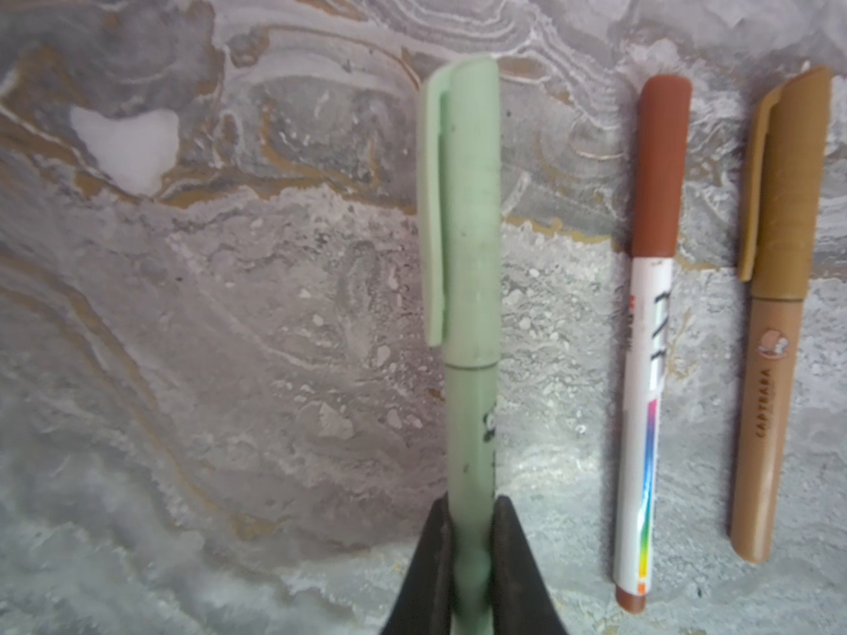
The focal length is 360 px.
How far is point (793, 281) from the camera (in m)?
0.100
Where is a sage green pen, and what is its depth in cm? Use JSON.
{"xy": [469, 360], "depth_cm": 7.3}
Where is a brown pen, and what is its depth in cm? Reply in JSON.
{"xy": [791, 117], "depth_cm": 9.6}
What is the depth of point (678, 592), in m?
0.122
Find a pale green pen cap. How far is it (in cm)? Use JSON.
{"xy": [459, 223], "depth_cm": 6.9}
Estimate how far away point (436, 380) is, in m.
0.099
